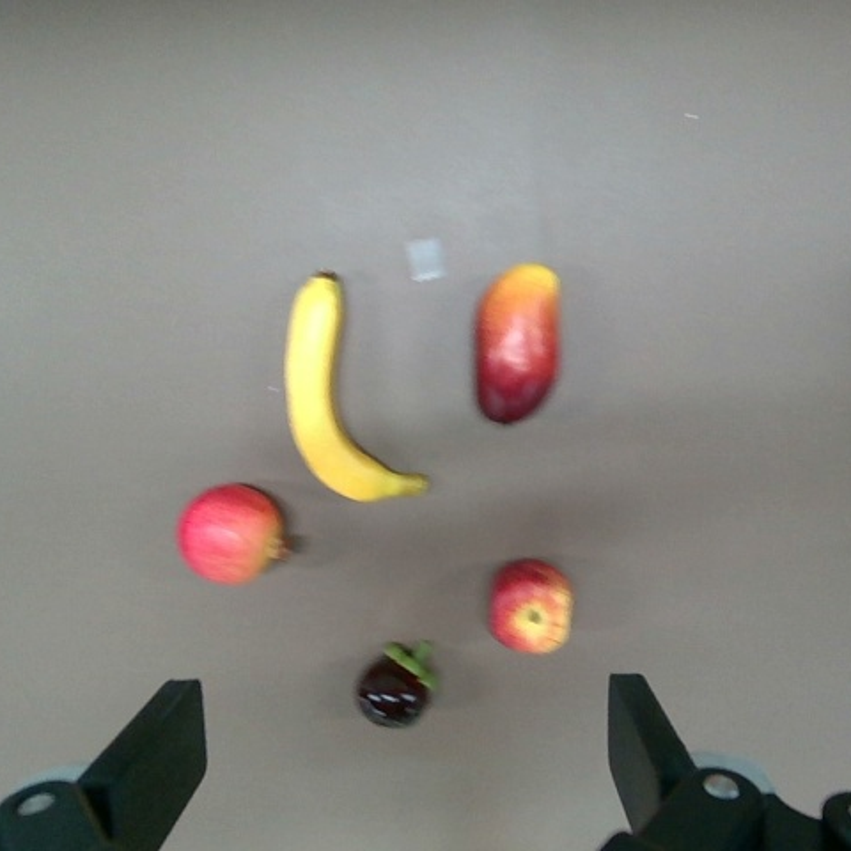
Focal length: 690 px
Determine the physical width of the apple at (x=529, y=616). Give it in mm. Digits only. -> 62
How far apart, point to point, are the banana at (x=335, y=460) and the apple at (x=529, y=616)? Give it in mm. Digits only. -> 193
